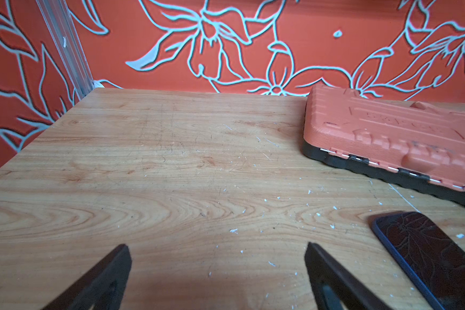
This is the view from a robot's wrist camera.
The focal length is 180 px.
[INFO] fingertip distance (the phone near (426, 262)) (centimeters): 22.7
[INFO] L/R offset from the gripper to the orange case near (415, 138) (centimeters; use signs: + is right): +26.7
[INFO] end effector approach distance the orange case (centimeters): 15.9
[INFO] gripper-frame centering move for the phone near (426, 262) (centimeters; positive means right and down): +20.6, +8.3
